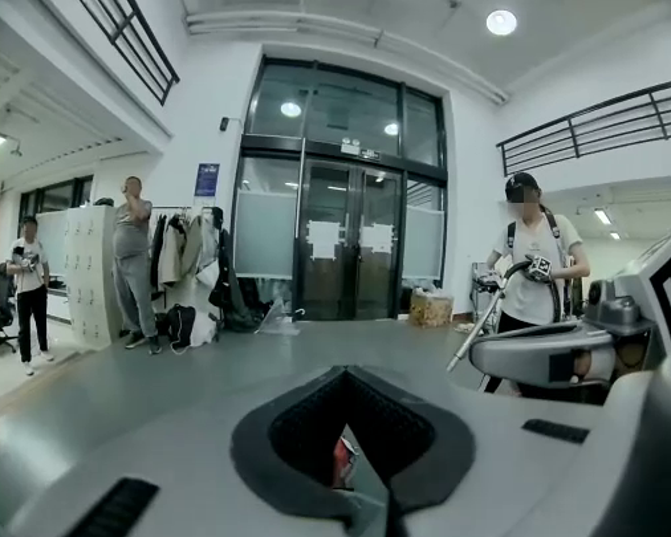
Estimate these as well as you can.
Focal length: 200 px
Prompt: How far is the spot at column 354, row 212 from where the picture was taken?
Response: 308.2 centimetres

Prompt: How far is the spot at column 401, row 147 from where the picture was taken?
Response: 315.2 centimetres

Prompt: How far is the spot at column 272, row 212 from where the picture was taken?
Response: 286.8 centimetres

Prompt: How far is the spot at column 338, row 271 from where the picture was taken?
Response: 310.7 centimetres

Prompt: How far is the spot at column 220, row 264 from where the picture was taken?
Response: 224.1 centimetres

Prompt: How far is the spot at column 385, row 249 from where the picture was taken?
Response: 322.2 centimetres

